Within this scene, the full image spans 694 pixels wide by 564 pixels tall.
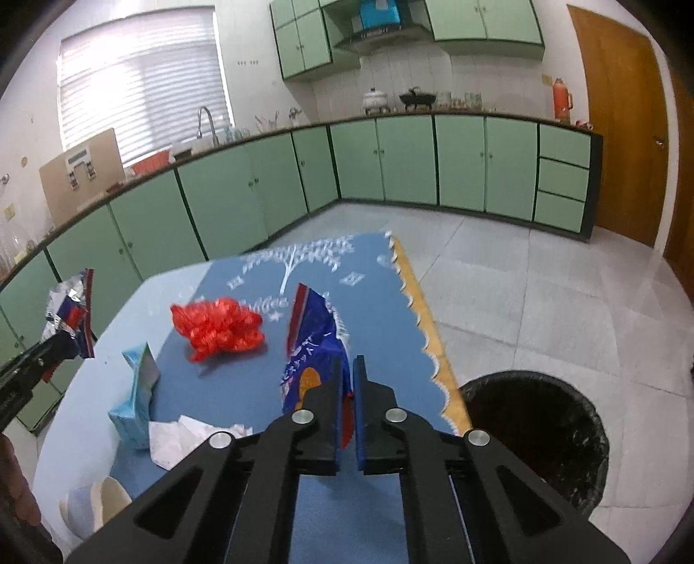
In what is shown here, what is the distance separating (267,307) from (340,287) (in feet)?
0.321

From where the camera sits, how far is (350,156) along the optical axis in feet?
6.780

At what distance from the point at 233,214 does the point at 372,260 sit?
58.06 inches

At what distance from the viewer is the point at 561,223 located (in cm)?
133.0

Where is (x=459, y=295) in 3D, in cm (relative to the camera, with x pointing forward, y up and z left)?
(108.7, 0.2, -48.3)

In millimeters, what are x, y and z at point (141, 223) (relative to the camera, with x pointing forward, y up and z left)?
(1084, 390, 1115)

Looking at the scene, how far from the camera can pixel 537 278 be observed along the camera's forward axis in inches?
42.49

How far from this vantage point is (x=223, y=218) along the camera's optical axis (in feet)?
4.926

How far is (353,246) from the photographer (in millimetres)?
433

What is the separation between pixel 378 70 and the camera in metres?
1.855

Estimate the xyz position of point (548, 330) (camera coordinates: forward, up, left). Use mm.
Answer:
(822, -135, -785)

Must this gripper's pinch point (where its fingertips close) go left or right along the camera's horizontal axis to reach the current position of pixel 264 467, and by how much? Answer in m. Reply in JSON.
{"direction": "left", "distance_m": 0.022}

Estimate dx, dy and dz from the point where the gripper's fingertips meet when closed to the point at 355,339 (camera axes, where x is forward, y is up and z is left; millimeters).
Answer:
(137, -8, -7)

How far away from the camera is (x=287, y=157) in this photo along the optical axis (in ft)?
5.801

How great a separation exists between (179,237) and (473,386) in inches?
61.92

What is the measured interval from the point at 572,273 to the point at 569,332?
50.2 centimetres

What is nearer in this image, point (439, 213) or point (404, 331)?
point (404, 331)

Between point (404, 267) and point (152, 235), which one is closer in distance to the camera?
point (404, 267)

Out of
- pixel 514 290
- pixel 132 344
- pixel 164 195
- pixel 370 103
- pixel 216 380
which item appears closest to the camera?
pixel 216 380

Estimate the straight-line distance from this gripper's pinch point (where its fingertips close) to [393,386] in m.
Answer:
0.104

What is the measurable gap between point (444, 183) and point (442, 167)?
12.0 cm

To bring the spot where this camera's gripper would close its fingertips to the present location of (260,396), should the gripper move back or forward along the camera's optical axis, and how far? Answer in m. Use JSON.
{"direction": "forward", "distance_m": 0.094}

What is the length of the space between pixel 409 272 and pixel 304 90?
2941 millimetres

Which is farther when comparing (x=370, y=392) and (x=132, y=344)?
(x=132, y=344)

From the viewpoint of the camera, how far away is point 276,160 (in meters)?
1.698

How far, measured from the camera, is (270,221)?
181.1 centimetres

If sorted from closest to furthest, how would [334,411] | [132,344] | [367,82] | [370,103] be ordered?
[334,411]
[132,344]
[370,103]
[367,82]
